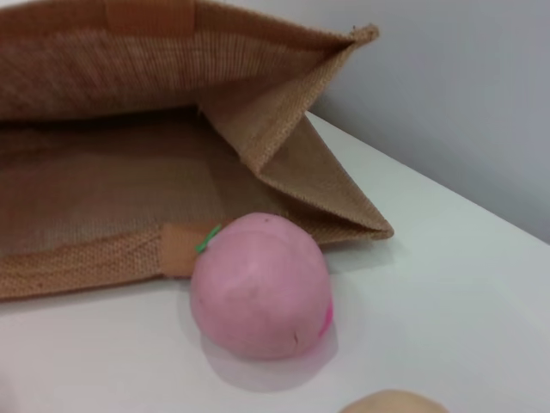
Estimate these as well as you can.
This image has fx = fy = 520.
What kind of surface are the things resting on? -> They are resting on a smooth white surface.
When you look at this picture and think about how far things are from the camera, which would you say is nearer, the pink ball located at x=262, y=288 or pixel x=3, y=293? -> the pink ball located at x=262, y=288
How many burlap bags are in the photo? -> There is one burlap bag.
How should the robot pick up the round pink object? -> Grip it gently around its sides.
